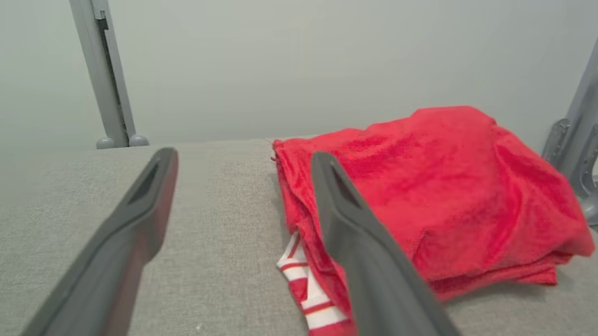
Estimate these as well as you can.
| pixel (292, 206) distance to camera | 26 cm |
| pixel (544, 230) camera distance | 25 cm |
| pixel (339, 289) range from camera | 22 cm |
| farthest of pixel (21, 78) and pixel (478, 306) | pixel (21, 78) |
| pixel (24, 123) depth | 63 cm |
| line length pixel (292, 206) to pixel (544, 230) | 17 cm |
